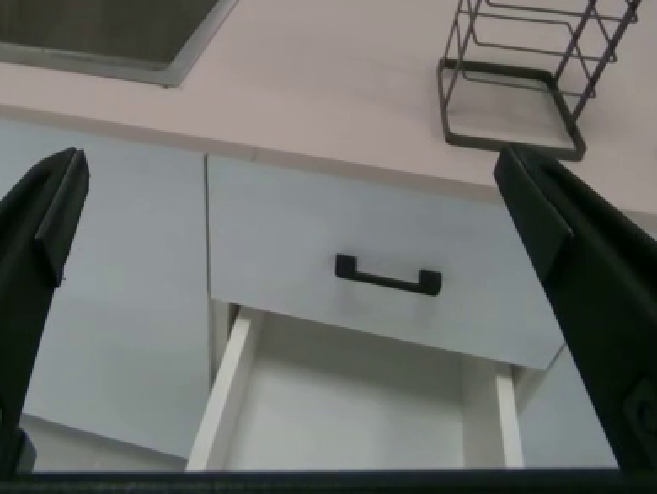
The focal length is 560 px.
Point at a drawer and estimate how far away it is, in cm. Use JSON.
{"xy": [334, 398], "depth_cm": 73.8}
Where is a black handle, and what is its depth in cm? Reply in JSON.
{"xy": [428, 285], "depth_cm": 52.7}
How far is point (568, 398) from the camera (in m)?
0.61
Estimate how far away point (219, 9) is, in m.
0.69
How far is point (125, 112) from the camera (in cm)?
50.5
